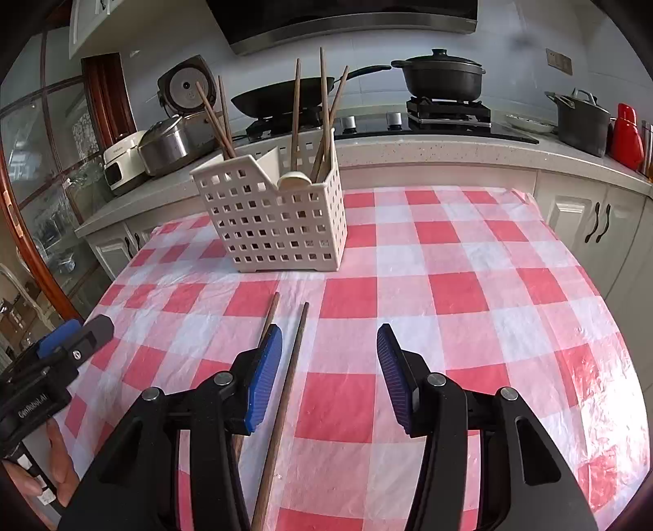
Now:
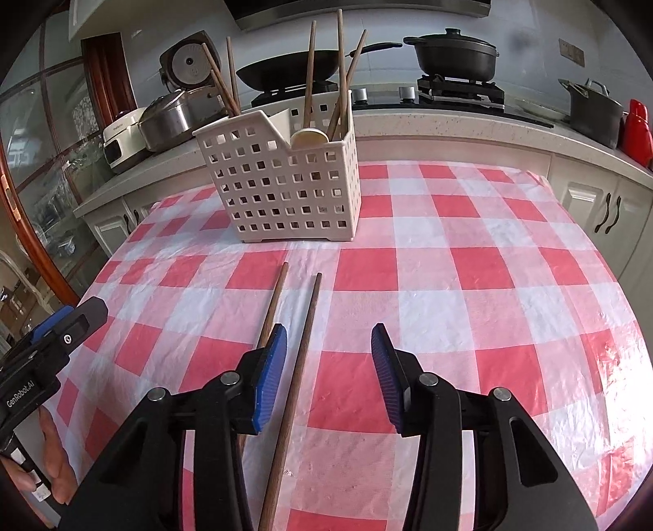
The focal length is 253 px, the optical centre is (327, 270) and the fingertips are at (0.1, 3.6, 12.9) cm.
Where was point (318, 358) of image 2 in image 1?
[305, 378]
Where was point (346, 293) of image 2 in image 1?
[331, 320]
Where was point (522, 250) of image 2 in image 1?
[499, 273]
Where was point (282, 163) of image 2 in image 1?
[271, 202]
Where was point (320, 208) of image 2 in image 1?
[307, 242]
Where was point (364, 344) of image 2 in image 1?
[346, 365]
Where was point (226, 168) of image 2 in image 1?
[221, 206]
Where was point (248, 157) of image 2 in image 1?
[240, 197]
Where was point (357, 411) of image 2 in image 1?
[338, 424]
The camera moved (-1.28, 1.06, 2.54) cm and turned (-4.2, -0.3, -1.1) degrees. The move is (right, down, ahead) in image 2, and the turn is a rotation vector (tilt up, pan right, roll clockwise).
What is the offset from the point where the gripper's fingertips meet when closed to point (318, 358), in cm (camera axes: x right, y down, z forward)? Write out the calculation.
Same point in image 1: (305, 378)
Lens distortion: too large to triangulate
Estimated depth ≈ 17.3 cm
Right of the camera ≈ -0.7 cm
Down from the camera ≈ 6.3 cm
Offset = (right, down, depth) - fingertips = (-0.7, 6.3, 17.3) - (0.1, 3.6, 12.9) = (-0.8, 2.7, 4.4) cm
Between the fingers? no
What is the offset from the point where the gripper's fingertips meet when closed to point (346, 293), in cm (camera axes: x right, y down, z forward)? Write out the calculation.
Same point in image 1: (331, 320)
Lens distortion: small
With the camera's turn undone = (331, 320) rotated by (4.2, 0.3, 1.1) degrees = (331, 301)
Parallax in x = 331 - 346 = -15 px
Pixels from centre = 331 - 327 = 4 px
Depth = (focal length · move right - pixels from centre · move ahead) / parallax = (253 · (-1.28) - 4 · 2.54) / (-15) = (-323.84 - 10.16) / (-15) = -334 / (-15) = 22.3 cm
Right of the camera = (x - centre x) · depth / focal length = (346 - 327) · 22.3 / 253 = 1.7 cm
Down from the camera = (y - centre y) · depth / focal length = (293 - 270) · 22.3 / 253 = 2.0 cm
Offset = (right, down, depth) - fingertips = (1.7, 2.0, 22.3) - (0.1, 3.6, 12.9) = (1.6, -1.6, 9.4) cm
Between the fingers? no
